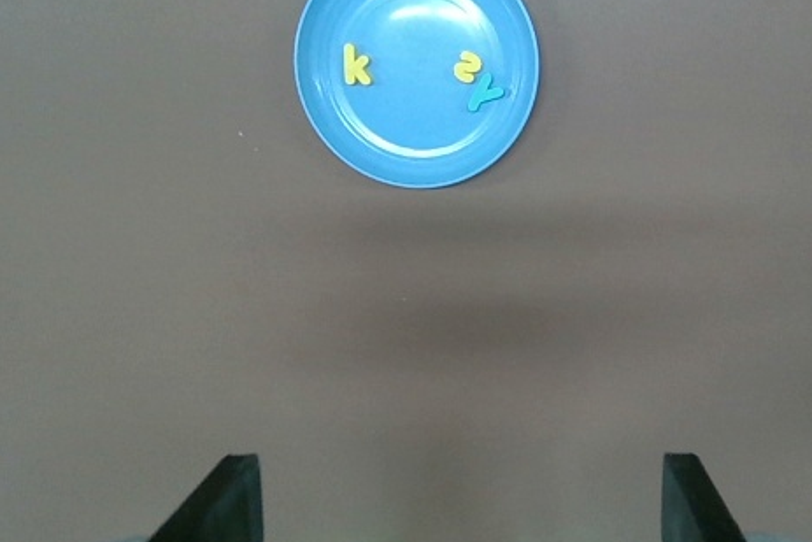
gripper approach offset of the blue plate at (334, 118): 41.4 cm
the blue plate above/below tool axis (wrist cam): Up: 10.4 cm
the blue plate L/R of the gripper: Left
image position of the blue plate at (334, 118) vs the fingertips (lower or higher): Higher
